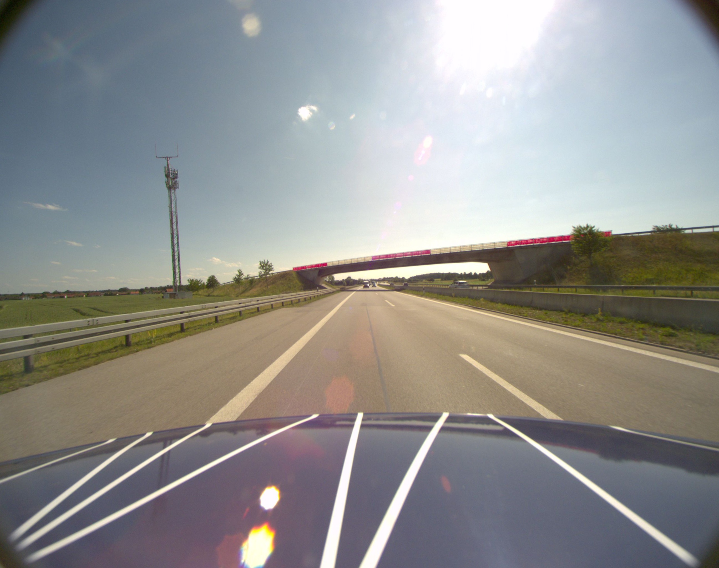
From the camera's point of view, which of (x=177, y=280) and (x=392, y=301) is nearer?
(x=392, y=301)

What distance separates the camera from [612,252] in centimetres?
3507

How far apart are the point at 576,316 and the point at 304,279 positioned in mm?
61815

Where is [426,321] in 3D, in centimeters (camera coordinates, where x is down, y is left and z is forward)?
(144, -271, 1046)

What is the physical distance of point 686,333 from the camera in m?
6.13

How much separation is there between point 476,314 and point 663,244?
136ft

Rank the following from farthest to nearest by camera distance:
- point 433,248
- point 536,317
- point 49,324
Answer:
1. point 433,248
2. point 49,324
3. point 536,317

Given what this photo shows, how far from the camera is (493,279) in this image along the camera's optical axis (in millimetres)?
56350

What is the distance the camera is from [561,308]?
33.7 ft

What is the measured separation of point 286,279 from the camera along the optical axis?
225 feet

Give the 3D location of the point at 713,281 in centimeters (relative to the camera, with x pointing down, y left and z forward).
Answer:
(-61, -3749, 2683)

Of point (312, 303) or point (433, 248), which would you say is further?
point (433, 248)

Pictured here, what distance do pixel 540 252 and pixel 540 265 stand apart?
2137 millimetres

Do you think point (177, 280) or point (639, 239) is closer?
point (639, 239)

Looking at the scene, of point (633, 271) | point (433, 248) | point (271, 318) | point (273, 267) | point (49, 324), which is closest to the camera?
point (271, 318)

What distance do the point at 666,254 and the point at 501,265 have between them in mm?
21329

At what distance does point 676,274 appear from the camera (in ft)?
95.2

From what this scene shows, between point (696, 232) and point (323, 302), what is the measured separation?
5130 cm

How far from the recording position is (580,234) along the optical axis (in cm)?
3397

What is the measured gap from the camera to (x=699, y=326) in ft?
19.8

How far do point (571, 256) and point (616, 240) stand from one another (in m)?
5.73

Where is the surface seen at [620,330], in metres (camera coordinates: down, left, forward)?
(1.23, -7.35, 7.14)

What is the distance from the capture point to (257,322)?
38.8 feet
